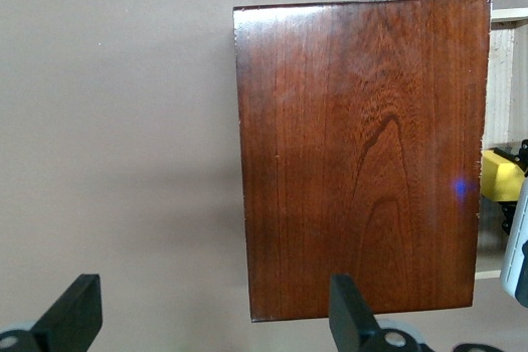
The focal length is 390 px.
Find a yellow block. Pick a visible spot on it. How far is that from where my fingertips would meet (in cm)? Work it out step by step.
Where the fingertips would meet: at (215, 289), depth ≈ 16.4 cm
Yellow block: at (503, 177), depth ≈ 43.4 cm
Forward = object depth − fingertip depth = 43.4 − 16.4 = 27.0 cm
Right of the fingertips ≈ 30.7 cm
Down from the fingertips ≈ -2.3 cm
Straight-line distance = √(forward² + right² + down²) = √(27.0² + 30.7² + (-2.3)²) = 40.9 cm
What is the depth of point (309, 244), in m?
0.426
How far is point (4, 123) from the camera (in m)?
0.602
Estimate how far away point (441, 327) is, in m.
0.689
